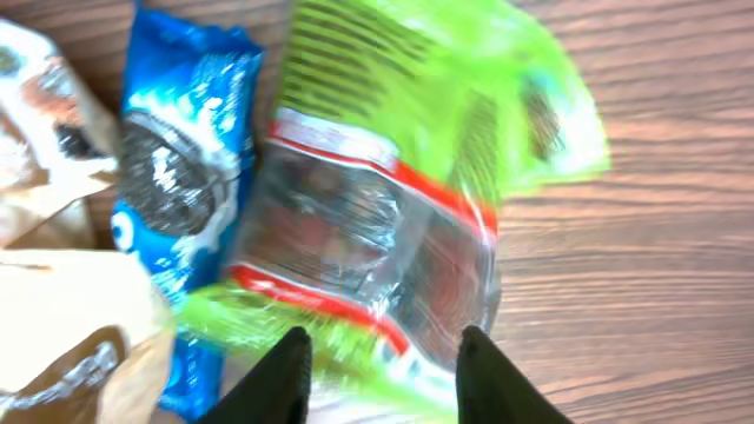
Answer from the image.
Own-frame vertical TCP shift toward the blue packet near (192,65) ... Up
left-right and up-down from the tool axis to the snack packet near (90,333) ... 4.8 inches left; 1.8 inches down
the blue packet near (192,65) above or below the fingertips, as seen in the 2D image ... Above
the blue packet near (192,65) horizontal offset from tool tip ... 2.5 inches left
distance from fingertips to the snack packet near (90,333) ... 5.6 inches
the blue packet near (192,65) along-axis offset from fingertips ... 2.8 inches
